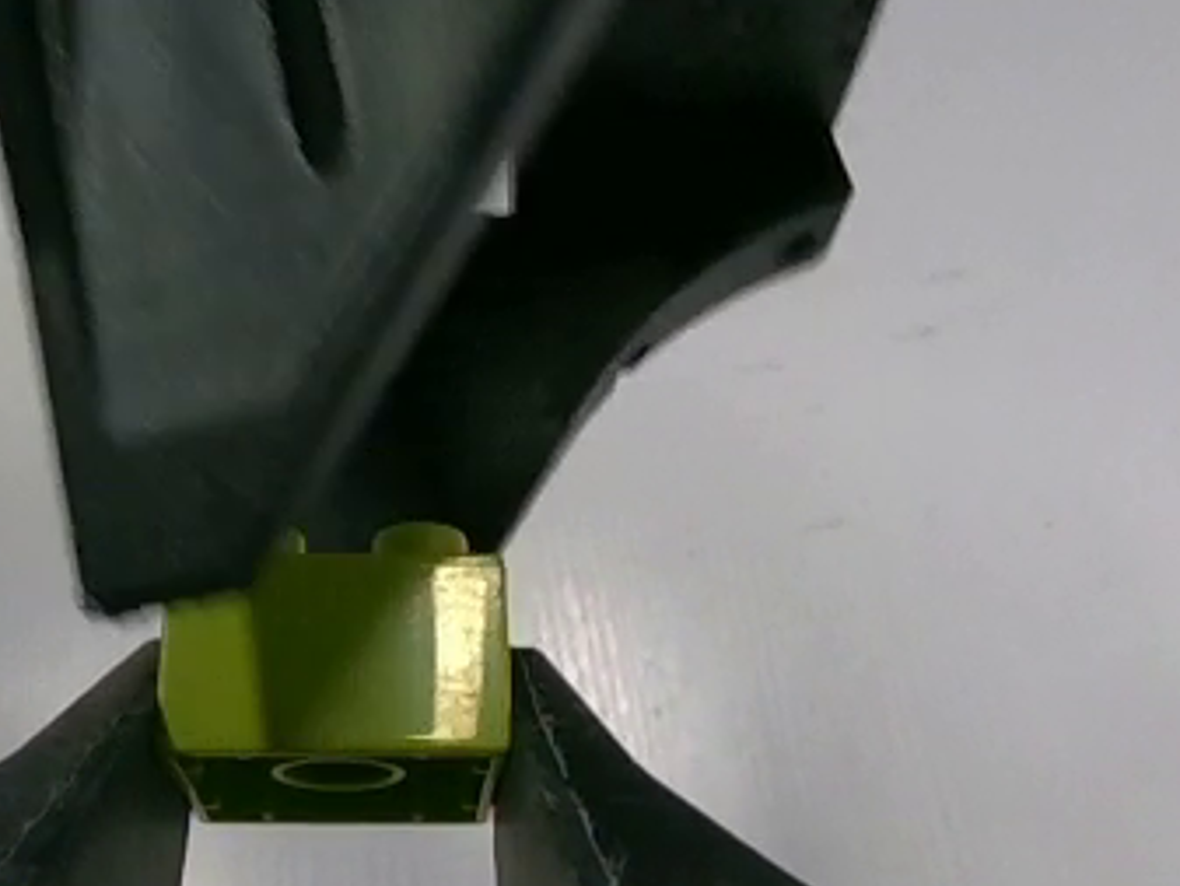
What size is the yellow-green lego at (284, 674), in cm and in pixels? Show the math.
True span ≈ 3.0 cm
Endpoints: (162, 674), (509, 674)
Apparent span = 509 - 162 = 347 px
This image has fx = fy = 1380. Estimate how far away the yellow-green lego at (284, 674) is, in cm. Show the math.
Distance from the camera = focal length * true span / apparent span = 1380 * 3.0 / 347 = 11.9 cm
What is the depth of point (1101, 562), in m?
0.42
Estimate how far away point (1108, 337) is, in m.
0.46
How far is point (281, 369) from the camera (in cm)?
9.3
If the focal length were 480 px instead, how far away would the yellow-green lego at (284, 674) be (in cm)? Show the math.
Distance from the camera = focal length * true span / apparent span = 480 * 3.0 / 347 = 4.1 cm
